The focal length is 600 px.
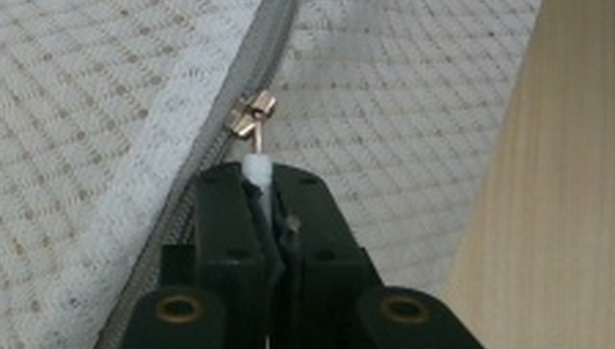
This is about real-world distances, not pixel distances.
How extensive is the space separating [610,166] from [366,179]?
0.396ft

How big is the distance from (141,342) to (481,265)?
157mm

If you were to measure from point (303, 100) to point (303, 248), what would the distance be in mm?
70

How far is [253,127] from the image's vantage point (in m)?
0.127

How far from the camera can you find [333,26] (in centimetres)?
13.9

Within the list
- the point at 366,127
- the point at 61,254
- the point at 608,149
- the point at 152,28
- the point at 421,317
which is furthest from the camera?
the point at 608,149

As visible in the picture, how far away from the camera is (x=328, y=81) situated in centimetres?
15.0

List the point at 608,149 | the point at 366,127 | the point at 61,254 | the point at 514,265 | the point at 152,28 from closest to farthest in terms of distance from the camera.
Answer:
the point at 61,254
the point at 152,28
the point at 366,127
the point at 514,265
the point at 608,149

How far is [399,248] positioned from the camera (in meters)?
0.159

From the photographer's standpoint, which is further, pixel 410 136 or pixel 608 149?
pixel 608 149

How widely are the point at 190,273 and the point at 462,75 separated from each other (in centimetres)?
11.4

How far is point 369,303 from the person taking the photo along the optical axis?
7.2cm

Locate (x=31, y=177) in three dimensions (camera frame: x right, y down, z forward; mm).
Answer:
(-59, 1, 119)

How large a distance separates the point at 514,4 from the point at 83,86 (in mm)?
125

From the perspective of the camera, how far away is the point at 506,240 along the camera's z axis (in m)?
0.208

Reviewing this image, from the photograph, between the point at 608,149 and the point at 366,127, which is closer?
the point at 366,127

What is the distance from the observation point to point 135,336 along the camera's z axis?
64mm

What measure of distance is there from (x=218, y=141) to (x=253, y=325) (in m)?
0.052

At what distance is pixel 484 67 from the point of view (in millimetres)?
178

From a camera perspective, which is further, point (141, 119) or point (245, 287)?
point (141, 119)

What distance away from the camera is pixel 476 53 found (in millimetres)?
178

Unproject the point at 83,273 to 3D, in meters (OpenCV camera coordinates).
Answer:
(-0.041, 0.018, 0.103)

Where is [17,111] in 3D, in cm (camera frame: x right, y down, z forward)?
(-6.8, -1.5, 13.0)
